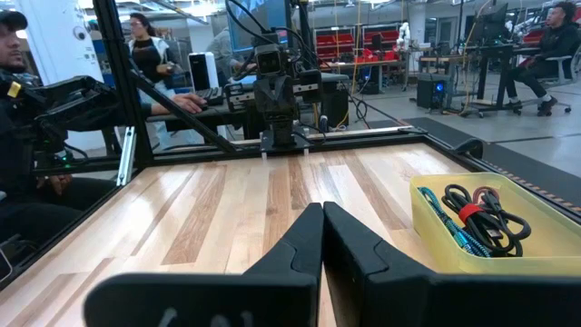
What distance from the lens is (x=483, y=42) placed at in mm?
3913

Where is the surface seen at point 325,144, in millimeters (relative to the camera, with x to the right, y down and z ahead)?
(79, -55, 779)

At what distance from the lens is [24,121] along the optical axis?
2.286ft

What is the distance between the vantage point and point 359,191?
544 millimetres

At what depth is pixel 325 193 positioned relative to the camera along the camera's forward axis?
1.780 ft

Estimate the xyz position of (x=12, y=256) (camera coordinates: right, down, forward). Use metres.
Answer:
(-0.373, 0.119, 0.388)

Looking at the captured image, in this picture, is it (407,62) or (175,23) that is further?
(407,62)

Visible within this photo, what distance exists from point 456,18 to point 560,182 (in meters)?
2.948

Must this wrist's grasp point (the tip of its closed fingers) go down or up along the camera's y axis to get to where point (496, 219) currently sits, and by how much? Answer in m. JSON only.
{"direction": "down", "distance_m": 0.040}

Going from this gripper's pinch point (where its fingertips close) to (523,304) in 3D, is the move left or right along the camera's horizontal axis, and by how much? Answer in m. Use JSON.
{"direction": "right", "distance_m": 0.017}

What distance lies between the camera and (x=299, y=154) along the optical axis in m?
0.761

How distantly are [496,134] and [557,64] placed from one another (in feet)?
5.170

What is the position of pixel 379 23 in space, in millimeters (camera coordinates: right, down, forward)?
(1200, -2019, 4184)

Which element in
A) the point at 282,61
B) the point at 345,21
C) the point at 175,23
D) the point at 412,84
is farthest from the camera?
the point at 412,84

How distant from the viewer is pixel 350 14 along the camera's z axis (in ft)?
13.357

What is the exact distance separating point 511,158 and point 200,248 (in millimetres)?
2887

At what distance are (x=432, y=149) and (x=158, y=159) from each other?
2.274 ft

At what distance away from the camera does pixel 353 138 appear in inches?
33.41

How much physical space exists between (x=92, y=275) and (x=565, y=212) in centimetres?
62.8

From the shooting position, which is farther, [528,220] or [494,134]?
[494,134]

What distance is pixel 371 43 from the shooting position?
4.211 metres

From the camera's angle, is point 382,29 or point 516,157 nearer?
point 516,157

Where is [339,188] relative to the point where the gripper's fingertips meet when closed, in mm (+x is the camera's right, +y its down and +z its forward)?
(72, 24, 450)

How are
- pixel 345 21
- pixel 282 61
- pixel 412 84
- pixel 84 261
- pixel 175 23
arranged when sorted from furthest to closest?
1. pixel 412 84
2. pixel 345 21
3. pixel 175 23
4. pixel 282 61
5. pixel 84 261

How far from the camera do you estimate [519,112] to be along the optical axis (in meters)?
3.821

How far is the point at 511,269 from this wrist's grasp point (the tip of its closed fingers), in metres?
0.239

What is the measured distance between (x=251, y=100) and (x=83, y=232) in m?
0.368
